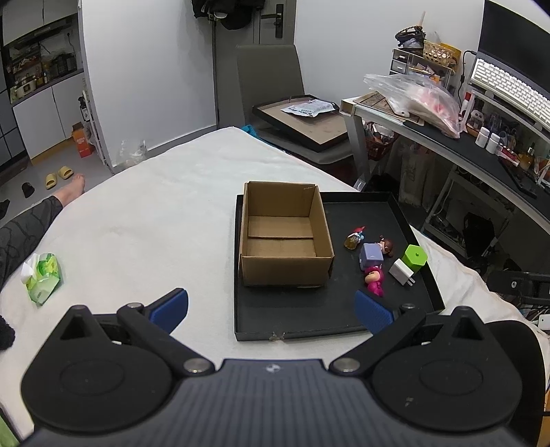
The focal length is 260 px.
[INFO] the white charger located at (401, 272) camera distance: 454 mm
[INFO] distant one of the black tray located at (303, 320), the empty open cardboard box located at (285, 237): the empty open cardboard box
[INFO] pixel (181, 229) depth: 554 mm
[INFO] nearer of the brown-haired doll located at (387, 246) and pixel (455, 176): the brown-haired doll located at (387, 246)
